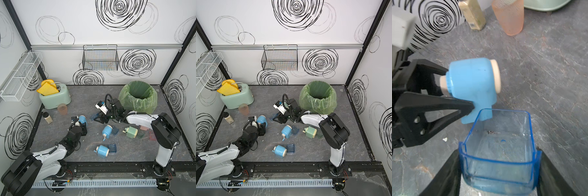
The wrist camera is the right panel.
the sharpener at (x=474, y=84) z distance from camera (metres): 0.155
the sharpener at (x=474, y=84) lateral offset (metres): left 0.031
